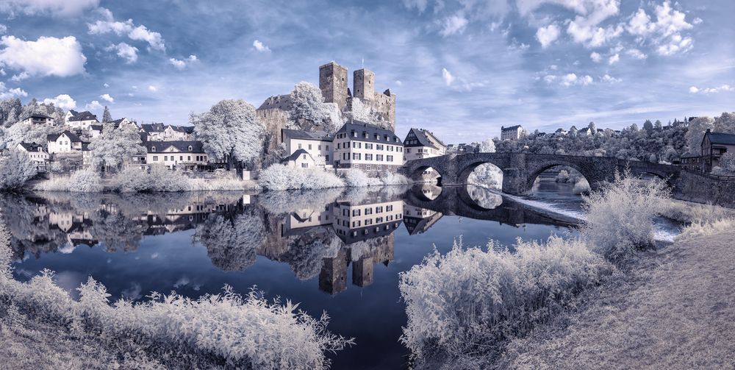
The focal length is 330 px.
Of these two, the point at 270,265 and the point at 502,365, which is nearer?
the point at 502,365

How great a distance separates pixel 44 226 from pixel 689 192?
50.8 meters

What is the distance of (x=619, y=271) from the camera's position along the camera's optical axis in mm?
8875

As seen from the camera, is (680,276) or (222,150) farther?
(222,150)

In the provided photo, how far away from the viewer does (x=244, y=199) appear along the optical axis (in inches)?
1414

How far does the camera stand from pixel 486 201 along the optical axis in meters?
37.2

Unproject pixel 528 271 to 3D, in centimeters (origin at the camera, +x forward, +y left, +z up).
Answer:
(782, -386, -206)

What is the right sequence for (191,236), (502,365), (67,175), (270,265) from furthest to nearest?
(67,175) > (191,236) > (270,265) > (502,365)

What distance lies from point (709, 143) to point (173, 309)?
62.9m

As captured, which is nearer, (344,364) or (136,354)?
(136,354)

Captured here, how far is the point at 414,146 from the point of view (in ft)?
250

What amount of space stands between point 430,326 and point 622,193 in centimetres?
1184

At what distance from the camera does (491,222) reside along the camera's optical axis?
76.4ft

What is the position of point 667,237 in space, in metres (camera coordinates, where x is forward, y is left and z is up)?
(14.75, -13.51, -2.35)

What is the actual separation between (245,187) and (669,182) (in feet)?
166

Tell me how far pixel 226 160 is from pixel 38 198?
78.4ft

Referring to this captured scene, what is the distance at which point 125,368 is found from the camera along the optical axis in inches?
193

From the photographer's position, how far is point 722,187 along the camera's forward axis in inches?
885

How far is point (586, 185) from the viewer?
46.2 metres

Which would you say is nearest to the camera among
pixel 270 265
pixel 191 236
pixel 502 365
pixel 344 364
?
pixel 502 365

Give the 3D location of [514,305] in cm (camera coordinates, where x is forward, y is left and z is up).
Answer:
(712, -321, -262)

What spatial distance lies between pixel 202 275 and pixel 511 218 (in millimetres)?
21347

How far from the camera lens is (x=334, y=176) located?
52125mm
